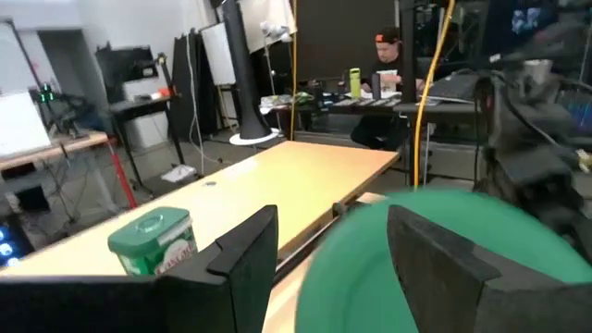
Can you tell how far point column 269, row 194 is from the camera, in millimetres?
Approx. 1230 millimetres
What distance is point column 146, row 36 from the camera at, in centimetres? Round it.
Approx. 422 centimetres
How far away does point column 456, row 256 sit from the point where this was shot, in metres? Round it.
Approx. 0.07 metres
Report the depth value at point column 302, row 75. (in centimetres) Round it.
Approx. 391 centimetres
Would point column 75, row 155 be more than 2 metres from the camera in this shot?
Yes
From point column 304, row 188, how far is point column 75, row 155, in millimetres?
Approx. 2518 millimetres
